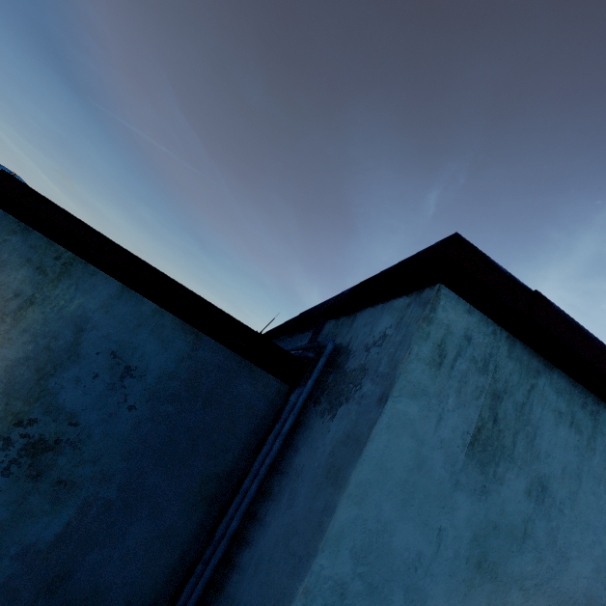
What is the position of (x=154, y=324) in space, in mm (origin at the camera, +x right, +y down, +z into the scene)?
(-1304, 195, 2725)

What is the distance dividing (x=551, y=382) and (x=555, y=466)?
0.45 m

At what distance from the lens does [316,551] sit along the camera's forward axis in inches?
51.0

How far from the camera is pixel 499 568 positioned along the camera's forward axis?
1487 mm

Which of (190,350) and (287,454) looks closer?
(287,454)

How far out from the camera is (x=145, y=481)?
2.50m

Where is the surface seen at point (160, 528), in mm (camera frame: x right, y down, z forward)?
(-1134, 1802, 2475)

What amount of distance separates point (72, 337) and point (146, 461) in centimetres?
118

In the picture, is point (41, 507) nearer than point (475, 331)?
No

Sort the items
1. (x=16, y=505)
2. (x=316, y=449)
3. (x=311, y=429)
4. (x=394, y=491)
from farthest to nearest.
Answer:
(x=16, y=505)
(x=311, y=429)
(x=316, y=449)
(x=394, y=491)

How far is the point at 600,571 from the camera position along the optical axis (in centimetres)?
165

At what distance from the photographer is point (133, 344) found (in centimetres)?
265

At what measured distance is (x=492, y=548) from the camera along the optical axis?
1496mm

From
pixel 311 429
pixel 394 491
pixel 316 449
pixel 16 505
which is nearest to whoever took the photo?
pixel 394 491

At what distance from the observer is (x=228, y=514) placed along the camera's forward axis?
2135 mm

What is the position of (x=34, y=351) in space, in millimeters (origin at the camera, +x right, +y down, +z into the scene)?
(-2124, 389, 2447)

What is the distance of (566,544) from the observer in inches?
63.7

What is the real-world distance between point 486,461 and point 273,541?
46.7 inches

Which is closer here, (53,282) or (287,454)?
(287,454)

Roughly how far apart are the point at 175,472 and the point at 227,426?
0.53 metres

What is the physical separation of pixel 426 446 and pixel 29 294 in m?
3.08

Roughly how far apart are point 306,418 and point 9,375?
2301 mm

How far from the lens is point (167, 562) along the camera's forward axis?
96.4 inches
